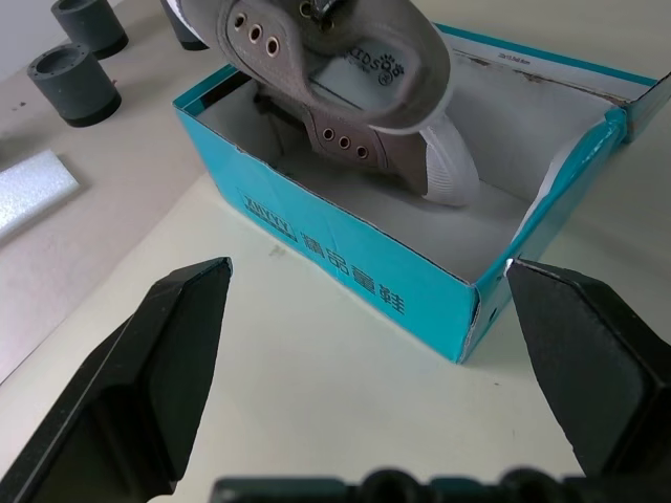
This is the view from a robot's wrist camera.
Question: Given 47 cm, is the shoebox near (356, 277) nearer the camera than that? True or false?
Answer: true

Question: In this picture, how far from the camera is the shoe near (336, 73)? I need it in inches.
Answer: It's 7.2 in away.

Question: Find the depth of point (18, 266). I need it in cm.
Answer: 32.9 cm.

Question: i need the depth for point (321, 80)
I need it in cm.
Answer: Its depth is about 18.3 cm.

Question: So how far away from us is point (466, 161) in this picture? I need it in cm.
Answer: It's about 23.2 cm away.

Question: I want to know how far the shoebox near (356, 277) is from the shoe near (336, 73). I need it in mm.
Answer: Best guess: 108 mm.

